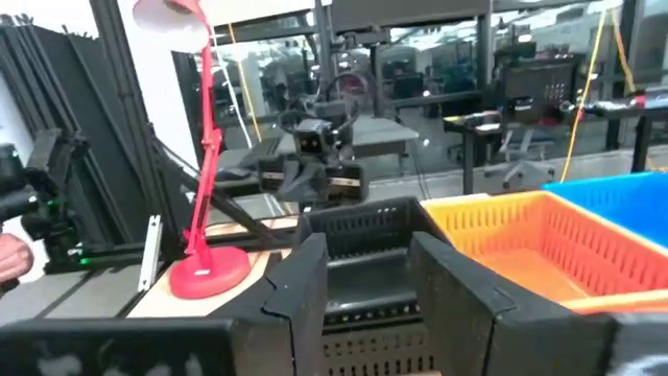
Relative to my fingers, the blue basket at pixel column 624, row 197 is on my right.
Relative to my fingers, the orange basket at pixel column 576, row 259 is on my right.
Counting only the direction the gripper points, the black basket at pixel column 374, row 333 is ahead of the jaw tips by 5.8 cm.
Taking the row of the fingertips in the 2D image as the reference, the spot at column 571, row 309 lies below it.
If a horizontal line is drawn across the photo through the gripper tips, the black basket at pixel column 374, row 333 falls below it.
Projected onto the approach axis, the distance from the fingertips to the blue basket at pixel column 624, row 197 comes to 21.0 cm.
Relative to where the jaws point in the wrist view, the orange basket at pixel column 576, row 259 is 9.4 cm down.
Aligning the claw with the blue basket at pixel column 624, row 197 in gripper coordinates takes 26.6 cm right and 6.7 cm down.
